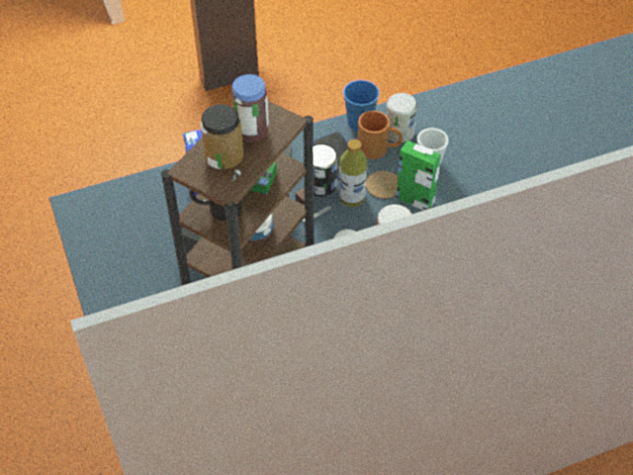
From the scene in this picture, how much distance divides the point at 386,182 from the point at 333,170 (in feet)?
0.507

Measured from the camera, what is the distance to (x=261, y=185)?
2.054m

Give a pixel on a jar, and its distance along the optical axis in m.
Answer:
(222, 137), 1.857 m

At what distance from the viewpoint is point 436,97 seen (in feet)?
8.726

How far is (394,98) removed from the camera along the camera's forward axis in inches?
98.48

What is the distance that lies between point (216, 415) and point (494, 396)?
0.720 m

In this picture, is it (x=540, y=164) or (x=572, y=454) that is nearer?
(x=540, y=164)

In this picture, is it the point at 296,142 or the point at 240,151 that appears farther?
the point at 296,142

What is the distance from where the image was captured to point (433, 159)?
7.526 feet

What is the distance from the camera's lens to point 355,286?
172.0 cm

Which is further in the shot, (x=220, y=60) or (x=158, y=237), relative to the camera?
(x=220, y=60)

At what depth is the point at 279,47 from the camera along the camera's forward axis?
12.884 ft

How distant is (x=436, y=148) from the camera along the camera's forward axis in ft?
8.217

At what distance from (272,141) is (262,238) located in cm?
28.1

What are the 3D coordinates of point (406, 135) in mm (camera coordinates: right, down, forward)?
(225, -257, 2534)

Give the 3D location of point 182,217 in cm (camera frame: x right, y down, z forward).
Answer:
(-27.0, -4.1, 203.7)

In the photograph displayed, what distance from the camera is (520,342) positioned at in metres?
2.130

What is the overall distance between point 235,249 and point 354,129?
73.1 cm
